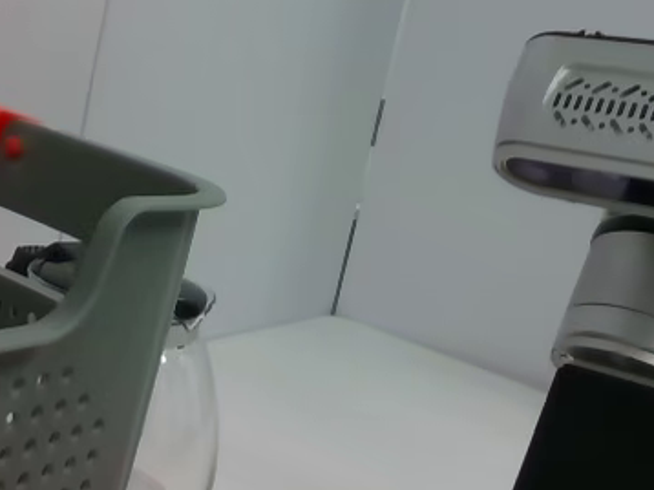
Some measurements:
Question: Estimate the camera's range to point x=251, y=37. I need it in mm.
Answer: approximately 822 millimeters

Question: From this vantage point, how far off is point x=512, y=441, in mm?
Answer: approximately 827 millimeters

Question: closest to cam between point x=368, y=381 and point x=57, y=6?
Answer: point x=57, y=6

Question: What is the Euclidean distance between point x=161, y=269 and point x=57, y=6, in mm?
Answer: approximately 331 millimeters

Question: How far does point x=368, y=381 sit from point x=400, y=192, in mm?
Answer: approximately 216 millimeters

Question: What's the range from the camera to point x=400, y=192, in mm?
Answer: approximately 1030 millimeters

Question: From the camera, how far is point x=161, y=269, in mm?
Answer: approximately 357 millimeters

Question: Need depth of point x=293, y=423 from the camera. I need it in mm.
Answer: approximately 754 millimeters

